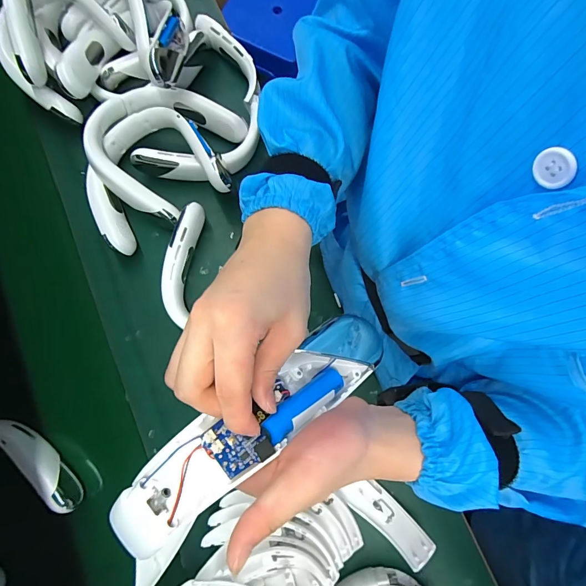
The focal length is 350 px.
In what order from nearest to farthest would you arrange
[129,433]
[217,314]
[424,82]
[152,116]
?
1. [217,314]
2. [424,82]
3. [152,116]
4. [129,433]

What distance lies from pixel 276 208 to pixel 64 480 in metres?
0.559

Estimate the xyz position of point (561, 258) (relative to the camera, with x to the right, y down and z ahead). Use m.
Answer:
(0.130, -0.017, 0.169)

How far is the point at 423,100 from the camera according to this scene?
21.5cm

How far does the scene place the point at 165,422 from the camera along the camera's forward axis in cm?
52.4

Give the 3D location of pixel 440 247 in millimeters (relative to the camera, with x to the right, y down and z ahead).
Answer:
(98, -30, 232)

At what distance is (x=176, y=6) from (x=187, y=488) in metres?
0.756

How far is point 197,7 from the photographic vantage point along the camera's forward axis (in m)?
0.674

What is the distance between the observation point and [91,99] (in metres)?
0.606

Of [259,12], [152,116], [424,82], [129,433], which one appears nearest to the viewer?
[424,82]

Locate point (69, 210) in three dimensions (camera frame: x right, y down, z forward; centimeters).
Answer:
(-39.1, -14.5, 61.2)

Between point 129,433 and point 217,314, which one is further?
point 129,433

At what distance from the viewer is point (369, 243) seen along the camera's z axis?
0.962 feet

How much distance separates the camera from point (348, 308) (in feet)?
1.398

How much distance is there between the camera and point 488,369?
0.878 ft

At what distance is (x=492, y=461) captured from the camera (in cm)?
21.1

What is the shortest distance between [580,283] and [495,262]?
0.136 ft

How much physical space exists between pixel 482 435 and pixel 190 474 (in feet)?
0.612

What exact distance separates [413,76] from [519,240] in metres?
0.114

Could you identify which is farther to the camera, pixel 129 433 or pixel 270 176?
pixel 129 433

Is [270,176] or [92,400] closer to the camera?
[270,176]

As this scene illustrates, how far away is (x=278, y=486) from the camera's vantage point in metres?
0.183

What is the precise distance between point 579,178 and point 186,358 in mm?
211
